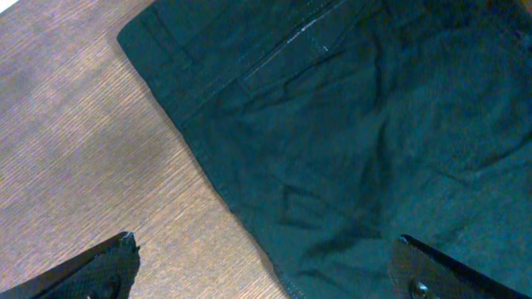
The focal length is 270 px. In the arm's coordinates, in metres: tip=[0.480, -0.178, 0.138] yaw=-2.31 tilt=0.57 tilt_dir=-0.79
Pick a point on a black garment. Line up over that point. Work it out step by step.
Black garment: at (357, 124)
Where the gripper would land: (258, 211)
Error right in the picture ≈ 0.086 m
Error up in the picture ≈ 0.074 m
Picture right, in the arm's axes = (cos(yaw), sin(yaw)) = (cos(-2.31), sin(-2.31)) = (-0.674, -0.739)
Picture up, in the arm's axes = (-sin(yaw), cos(yaw)) = (0.739, -0.674)
Move = error right × picture right + error up × picture up = 0.086 × (-0.674, -0.739) + 0.074 × (0.739, -0.674) = (-0.003, -0.113) m
Target = tip + move = (0.480, -0.178) + (-0.003, -0.113) = (0.477, -0.291) m
Distance to move = √((-0.003)² + (-0.113)²) = 0.113 m
Lined up to begin with (within 0.02 m)? 0.113 ≥ 0.02, so no
